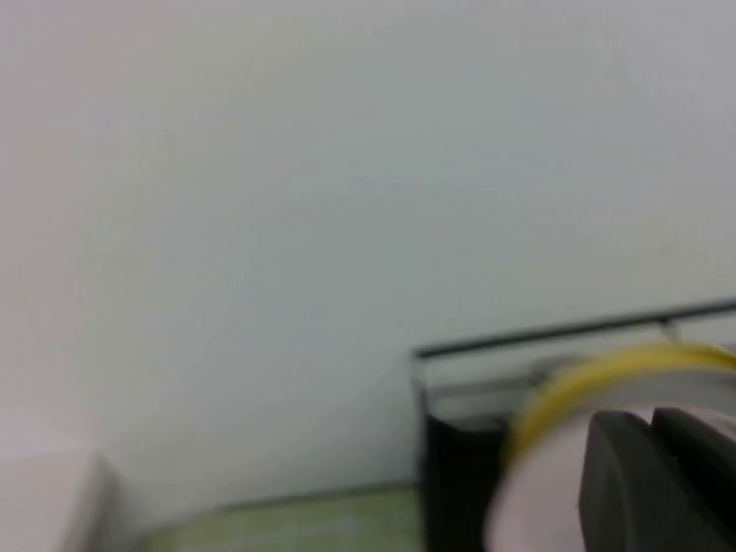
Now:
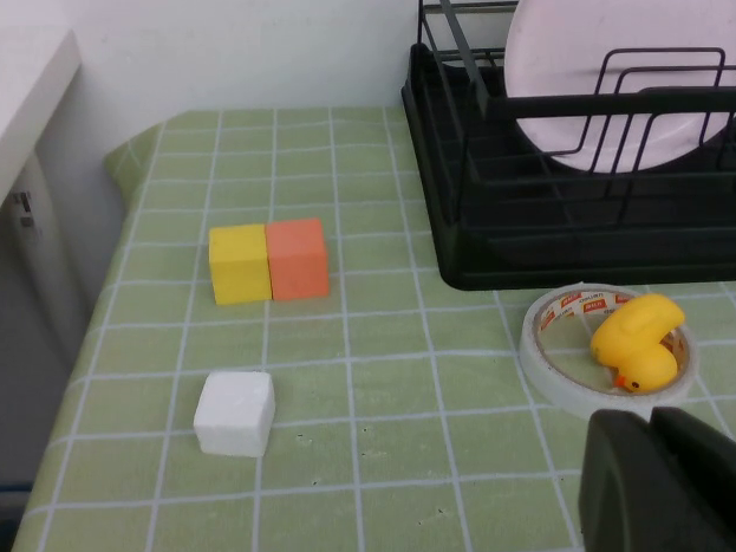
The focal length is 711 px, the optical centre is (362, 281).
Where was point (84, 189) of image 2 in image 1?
out of view
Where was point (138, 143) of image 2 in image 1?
[165, 548]
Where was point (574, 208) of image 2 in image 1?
out of view
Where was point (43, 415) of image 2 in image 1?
out of view
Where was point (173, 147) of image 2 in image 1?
out of view
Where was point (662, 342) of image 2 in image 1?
out of view
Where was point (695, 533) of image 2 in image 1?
on the gripper
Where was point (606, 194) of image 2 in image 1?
out of view
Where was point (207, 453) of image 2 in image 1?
out of view
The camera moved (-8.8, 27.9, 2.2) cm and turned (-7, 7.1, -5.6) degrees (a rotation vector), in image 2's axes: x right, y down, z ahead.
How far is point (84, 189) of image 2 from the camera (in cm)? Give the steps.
Match in image 1: out of view, so can't triangulate
Estimated depth ~ 76.3 cm
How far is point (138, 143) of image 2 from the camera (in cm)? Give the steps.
Match in image 1: (165, 548)
Lens distortion: small
Without the rotation = (165, 548) rotated by (7, -7.1, 5.6) degrees = (54, 438)
Disparity in y = 438 - 143 = 295 px
Pixels from centre = 438 - 281 = 157 px
Depth = (focal length * move down - pixels from centre * move ahead) / disparity = (711 * 27.9 - 157 * 2.2) / 295 = (19836.9 - 345.4) / 295 = 19491.5 / 295 = 66.1 cm
